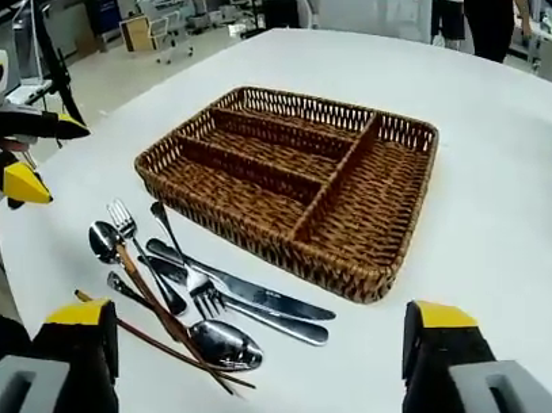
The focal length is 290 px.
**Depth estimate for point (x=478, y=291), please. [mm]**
229 millimetres.

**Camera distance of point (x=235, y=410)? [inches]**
7.5 inches.

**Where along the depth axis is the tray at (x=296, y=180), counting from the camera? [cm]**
31.8 centimetres.

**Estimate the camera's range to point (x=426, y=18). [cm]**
73.2 centimetres.

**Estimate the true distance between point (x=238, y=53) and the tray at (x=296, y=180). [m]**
0.700 metres.

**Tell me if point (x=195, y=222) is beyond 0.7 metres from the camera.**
No.

